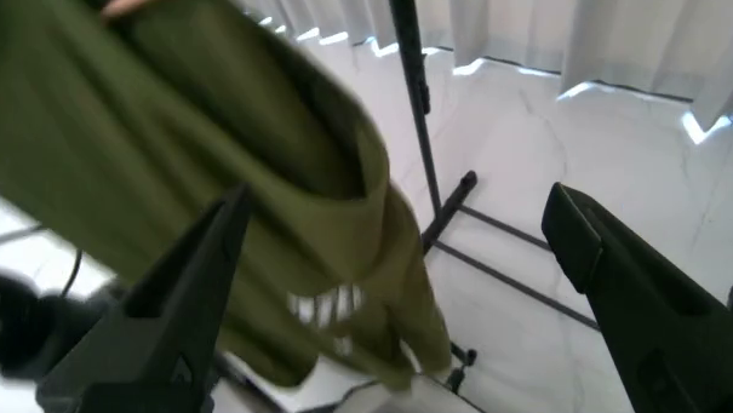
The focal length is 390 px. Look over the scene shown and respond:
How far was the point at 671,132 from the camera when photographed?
117.7cm

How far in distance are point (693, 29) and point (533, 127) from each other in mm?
474

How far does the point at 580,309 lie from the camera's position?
97.4 cm

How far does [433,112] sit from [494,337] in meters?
0.84

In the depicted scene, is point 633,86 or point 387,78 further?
point 387,78

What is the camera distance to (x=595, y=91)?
132.5cm

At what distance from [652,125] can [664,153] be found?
11.1cm

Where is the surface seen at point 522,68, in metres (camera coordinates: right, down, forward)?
(0.584, -0.517, 1.457)

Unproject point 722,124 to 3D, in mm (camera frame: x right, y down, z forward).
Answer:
(1043, -241, 1124)

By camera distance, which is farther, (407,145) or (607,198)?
(407,145)

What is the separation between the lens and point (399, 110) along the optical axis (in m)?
1.52

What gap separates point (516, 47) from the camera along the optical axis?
141.0cm

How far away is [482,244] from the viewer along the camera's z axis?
1.14 meters

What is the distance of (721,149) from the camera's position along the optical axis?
1.11m

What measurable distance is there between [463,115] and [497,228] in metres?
0.48

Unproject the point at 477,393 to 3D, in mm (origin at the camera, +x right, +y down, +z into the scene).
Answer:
(268, 450, 936)

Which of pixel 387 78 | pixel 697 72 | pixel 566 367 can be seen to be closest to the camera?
pixel 566 367

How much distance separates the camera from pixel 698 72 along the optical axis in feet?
3.62

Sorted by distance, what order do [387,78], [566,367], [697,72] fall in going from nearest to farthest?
[566,367] < [697,72] < [387,78]

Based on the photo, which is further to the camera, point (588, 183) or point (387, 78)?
point (387, 78)

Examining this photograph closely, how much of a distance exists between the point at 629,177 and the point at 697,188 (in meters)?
0.17

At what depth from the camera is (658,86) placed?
1197 mm

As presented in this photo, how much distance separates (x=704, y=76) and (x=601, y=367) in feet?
2.90
